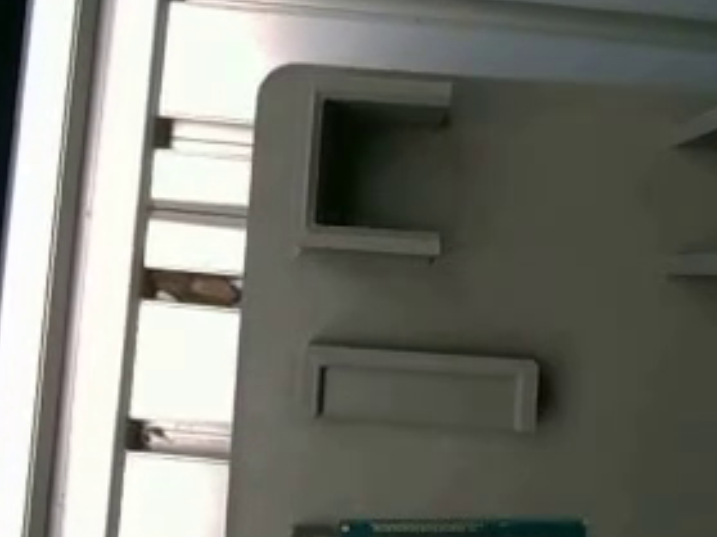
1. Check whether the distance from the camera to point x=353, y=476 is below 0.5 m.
yes
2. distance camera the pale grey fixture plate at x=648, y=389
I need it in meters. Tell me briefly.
I'd say 0.260 m.
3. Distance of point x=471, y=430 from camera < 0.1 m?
no
